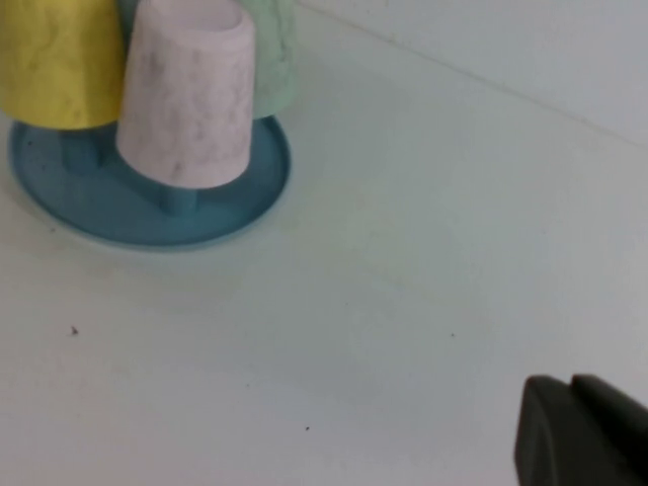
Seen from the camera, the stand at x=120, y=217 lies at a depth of 399 mm.
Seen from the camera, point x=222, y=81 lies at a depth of 312 mm.
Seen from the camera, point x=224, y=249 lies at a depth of 402 mm.
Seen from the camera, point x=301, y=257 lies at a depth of 410 mm.
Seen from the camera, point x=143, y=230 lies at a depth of 396 mm.
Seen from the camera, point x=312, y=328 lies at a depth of 377 mm.
